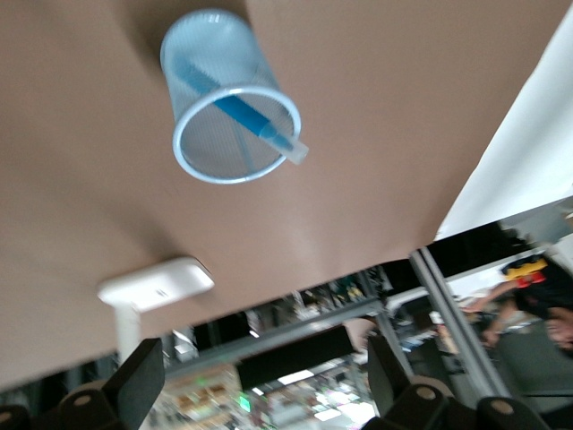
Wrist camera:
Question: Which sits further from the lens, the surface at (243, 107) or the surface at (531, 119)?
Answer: the surface at (531, 119)

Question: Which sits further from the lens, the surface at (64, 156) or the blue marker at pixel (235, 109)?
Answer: the surface at (64, 156)

